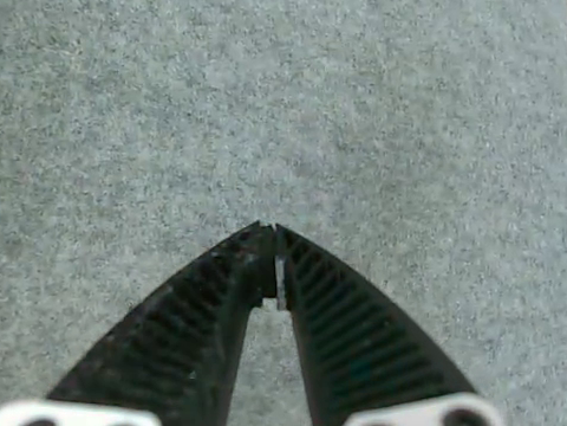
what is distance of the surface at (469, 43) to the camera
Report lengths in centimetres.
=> ~37.1 cm
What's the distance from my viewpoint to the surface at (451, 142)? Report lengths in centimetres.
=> ~35.8 cm
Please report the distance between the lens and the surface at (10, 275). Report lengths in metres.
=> ~0.246 m
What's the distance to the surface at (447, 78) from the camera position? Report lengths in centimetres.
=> ~36.1 cm
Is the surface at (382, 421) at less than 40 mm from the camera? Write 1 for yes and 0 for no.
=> 0
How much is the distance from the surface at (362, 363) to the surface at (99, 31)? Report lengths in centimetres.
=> ~24.2 cm
